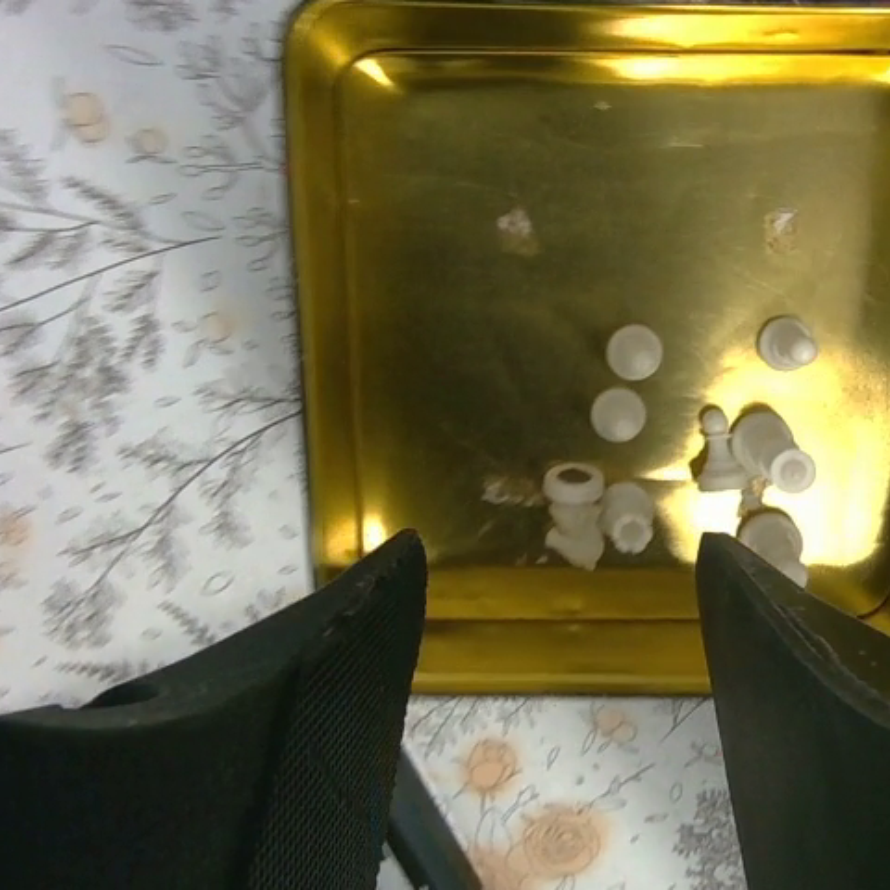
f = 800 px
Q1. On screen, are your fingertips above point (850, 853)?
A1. Yes.

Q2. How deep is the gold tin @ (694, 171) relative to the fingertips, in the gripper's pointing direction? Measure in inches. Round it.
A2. ~5 in.

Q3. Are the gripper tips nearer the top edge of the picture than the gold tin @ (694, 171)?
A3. No.

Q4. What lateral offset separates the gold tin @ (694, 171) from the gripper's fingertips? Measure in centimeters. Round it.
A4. Right by 4 cm.

